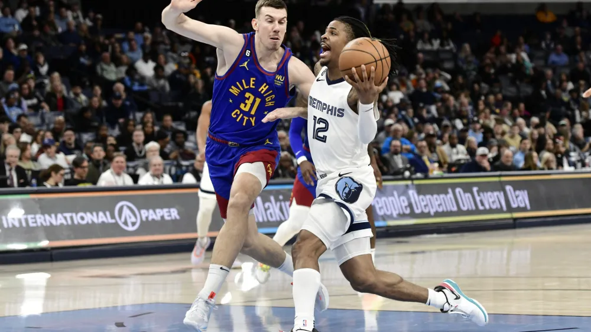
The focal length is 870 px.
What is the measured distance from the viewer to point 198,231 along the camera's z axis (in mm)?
10992

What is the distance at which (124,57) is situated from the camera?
18500 millimetres

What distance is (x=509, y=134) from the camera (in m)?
20.6

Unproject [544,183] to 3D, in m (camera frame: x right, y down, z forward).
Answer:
(4.91, 0.34, 17.06)

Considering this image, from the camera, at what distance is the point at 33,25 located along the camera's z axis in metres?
18.2

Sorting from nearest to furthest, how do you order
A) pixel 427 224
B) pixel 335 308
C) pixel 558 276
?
pixel 335 308 → pixel 558 276 → pixel 427 224

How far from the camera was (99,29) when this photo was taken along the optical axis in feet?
65.4

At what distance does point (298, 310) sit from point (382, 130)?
13863 millimetres

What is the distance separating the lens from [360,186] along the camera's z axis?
5828mm

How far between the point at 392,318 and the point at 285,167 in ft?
28.6

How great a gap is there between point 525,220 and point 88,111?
28.2ft

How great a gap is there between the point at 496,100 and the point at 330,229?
19.4 meters

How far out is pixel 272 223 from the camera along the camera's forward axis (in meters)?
13.6

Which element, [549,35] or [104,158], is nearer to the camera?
[104,158]

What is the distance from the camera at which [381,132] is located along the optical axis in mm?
18859

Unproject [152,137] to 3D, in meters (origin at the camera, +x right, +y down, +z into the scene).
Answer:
(-2.65, -0.53, 16.09)

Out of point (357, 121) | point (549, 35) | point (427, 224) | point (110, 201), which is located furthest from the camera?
point (549, 35)

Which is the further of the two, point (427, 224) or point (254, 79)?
point (427, 224)

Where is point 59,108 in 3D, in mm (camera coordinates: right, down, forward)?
(-4543, -1097, 16656)

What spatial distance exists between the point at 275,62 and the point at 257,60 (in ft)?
0.55

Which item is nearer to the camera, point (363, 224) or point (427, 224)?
point (363, 224)

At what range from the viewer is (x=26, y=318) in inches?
273

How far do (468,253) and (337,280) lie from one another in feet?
10.2
